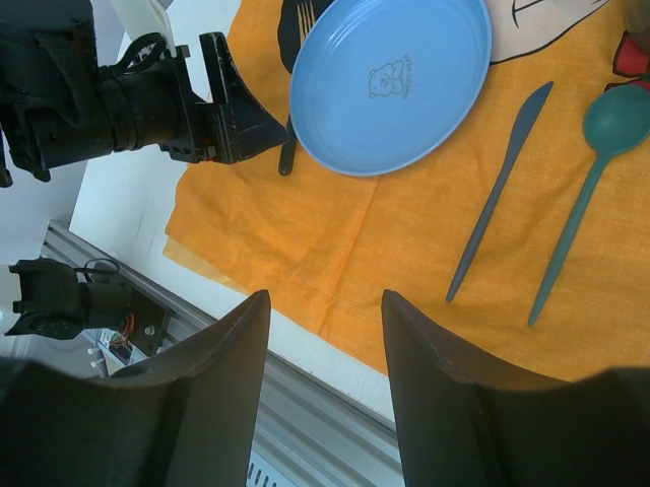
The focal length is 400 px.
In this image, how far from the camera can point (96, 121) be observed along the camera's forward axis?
275 millimetres

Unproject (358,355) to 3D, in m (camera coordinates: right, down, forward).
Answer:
(0.030, 0.099, 0.367)

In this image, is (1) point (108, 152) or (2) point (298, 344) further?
(2) point (298, 344)

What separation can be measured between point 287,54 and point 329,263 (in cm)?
25.8

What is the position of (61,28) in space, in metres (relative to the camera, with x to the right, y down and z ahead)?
(-0.150, -0.125, 0.222)

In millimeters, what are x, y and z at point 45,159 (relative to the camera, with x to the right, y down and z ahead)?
(-187, -59, 261)

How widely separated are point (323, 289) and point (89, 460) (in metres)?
0.35

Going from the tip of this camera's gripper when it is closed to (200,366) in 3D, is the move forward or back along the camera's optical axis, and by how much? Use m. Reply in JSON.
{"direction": "back", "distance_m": 0.072}

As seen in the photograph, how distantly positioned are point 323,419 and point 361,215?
20.0 centimetres

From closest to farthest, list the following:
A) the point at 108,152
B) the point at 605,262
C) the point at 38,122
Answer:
the point at 38,122, the point at 605,262, the point at 108,152

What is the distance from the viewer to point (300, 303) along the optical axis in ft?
1.34

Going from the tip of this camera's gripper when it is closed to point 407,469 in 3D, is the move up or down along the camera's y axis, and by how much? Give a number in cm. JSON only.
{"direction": "down", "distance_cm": 3.9}

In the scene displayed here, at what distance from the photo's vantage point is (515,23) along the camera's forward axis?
0.33 meters

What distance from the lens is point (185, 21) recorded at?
0.58m

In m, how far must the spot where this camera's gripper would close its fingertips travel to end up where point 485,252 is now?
0.21

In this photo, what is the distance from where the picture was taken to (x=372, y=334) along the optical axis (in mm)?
361

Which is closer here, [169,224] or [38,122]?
[38,122]

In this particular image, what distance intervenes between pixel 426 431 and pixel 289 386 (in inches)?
13.62

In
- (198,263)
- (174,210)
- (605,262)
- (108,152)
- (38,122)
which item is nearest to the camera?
(38,122)

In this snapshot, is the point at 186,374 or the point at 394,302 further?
the point at 394,302

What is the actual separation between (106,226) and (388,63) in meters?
0.51

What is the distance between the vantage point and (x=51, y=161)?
0.27 m

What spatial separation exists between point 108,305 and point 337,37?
0.44m

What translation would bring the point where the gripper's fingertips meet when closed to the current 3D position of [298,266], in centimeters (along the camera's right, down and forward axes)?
(-2.8, 0.1, 26.8)

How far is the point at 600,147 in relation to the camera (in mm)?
279

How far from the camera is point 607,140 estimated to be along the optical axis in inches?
10.82

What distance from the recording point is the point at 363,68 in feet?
1.32
